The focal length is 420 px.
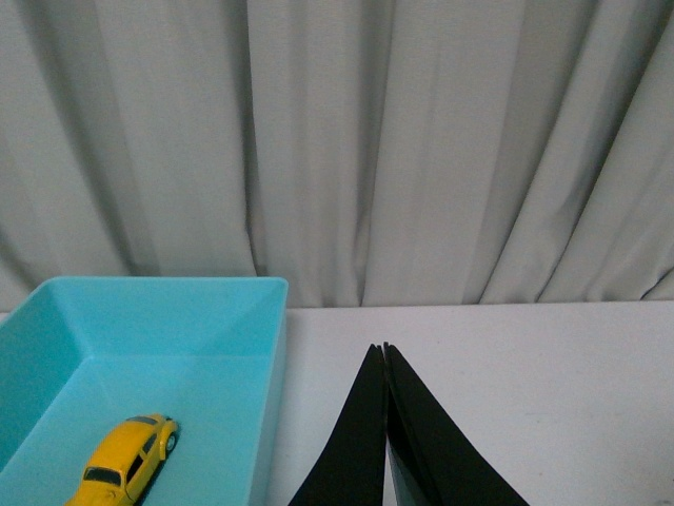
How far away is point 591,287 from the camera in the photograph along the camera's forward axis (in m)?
0.52

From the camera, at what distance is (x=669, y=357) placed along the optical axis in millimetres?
457

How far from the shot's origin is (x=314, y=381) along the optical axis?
0.42 metres

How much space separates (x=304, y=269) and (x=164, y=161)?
0.604 ft

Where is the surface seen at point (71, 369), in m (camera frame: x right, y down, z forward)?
(-0.273, 0.113, 0.428)

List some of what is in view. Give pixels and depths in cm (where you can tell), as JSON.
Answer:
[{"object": "turquoise box", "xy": [270, 348]}, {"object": "yellow beetle toy", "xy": [124, 461], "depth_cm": 30.0}]

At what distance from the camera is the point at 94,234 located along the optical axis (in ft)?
1.43

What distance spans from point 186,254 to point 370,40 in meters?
0.28

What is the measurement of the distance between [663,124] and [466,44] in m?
0.20

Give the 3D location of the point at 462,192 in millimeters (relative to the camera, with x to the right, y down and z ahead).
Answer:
(128, -68, 427)

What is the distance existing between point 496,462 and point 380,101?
331mm

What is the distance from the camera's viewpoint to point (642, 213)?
17.30 inches

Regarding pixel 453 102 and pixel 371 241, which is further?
pixel 371 241

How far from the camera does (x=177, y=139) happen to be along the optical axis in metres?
0.38

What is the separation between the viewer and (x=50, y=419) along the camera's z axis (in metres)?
0.39

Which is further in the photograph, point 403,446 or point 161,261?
point 161,261

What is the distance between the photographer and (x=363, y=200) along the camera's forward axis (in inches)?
17.47

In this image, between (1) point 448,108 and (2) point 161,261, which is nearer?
(1) point 448,108
